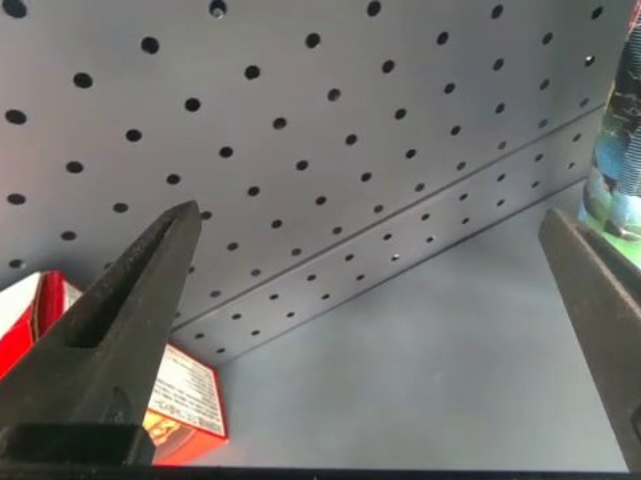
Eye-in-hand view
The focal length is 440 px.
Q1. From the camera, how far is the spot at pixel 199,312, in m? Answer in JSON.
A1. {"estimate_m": 0.245}

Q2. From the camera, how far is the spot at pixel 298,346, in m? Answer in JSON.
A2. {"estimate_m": 0.280}

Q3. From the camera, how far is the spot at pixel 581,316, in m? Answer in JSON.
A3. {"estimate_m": 0.104}

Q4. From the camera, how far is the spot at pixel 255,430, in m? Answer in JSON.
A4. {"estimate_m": 0.258}

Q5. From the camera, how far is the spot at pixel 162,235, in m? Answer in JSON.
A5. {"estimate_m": 0.110}

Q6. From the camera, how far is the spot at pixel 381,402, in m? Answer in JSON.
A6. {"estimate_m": 0.245}

